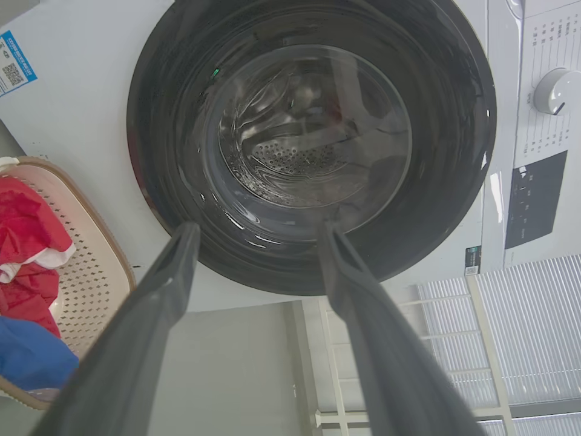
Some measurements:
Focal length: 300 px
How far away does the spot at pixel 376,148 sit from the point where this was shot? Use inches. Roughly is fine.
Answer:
17 in
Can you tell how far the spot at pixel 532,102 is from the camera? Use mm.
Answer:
391 mm
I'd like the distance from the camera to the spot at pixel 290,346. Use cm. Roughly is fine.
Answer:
177 cm
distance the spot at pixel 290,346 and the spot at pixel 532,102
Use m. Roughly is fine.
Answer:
1.68 m
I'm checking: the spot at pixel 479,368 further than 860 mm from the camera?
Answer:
Yep
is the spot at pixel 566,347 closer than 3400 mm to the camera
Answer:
Yep
